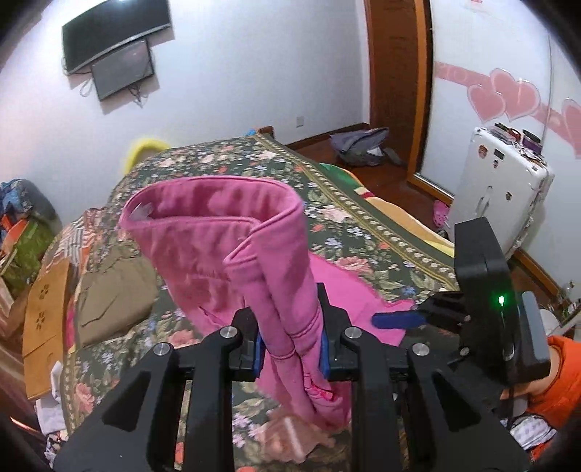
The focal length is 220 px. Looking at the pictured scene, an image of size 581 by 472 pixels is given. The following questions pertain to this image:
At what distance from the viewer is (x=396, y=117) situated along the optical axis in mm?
1758

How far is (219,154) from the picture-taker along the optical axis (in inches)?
25.48

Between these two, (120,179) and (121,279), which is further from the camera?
(120,179)

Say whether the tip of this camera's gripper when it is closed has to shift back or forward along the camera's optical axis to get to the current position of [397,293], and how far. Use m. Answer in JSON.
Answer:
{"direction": "forward", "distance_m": 0.136}

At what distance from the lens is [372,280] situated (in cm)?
28.6

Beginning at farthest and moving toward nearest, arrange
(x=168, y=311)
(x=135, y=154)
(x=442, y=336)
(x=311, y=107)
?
(x=311, y=107), (x=135, y=154), (x=168, y=311), (x=442, y=336)

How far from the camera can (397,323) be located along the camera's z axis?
191 millimetres

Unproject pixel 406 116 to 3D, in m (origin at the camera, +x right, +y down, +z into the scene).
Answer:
(1.065, -1.082, 1.653)

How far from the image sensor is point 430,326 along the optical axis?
20.4 centimetres

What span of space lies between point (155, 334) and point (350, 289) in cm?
27.6

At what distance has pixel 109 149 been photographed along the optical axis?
103.8 cm

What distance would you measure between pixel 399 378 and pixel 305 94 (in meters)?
2.036

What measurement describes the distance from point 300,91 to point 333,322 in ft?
6.487

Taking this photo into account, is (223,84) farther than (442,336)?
Yes

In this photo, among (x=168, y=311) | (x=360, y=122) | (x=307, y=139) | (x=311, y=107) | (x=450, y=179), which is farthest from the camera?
(x=360, y=122)

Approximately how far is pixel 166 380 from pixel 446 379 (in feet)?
0.307

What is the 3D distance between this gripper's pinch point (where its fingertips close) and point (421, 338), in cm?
17.4

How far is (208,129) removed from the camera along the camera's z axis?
4.630ft

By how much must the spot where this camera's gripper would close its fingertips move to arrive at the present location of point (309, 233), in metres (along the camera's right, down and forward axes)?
(0.033, -0.035, 0.270)

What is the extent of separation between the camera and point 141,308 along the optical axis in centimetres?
29.5

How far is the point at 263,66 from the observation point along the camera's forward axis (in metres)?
1.325

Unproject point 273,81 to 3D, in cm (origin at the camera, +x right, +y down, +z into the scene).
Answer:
(-13.7, -118.8, 144.8)

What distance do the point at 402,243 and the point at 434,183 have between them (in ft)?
3.802

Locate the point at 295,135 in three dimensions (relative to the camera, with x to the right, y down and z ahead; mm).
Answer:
(35, -884, 1873)

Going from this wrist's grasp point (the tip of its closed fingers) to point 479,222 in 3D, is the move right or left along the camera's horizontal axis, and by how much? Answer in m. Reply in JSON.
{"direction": "right", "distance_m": 0.121}

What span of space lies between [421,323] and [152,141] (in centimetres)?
165.8

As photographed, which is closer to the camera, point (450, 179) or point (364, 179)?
point (450, 179)
